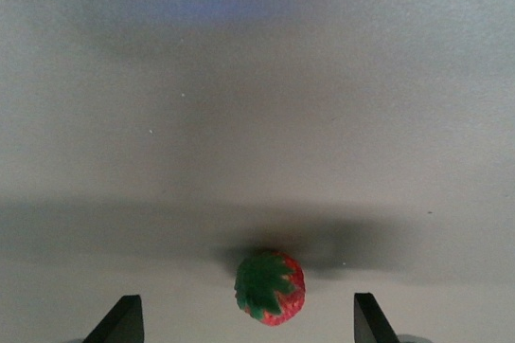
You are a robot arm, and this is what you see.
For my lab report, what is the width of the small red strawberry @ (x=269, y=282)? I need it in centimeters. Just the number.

3.1

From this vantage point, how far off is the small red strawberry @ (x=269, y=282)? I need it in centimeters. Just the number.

15.9

